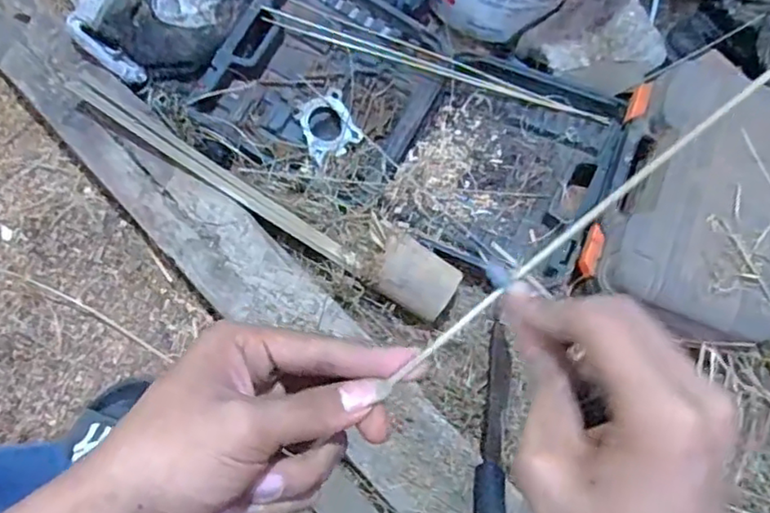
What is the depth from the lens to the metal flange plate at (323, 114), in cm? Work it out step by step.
Edges: (308, 100), (342, 155)
True size across the line of sight: about 9.2 cm
Size in pixels = sqrt((342 - 308)^2 + (155 - 100)^2) = 65 px
Focal length: about 620 px
Depth = focal length * true size / size in pixels = 620 * 9.2 / 65 = 87.8 cm
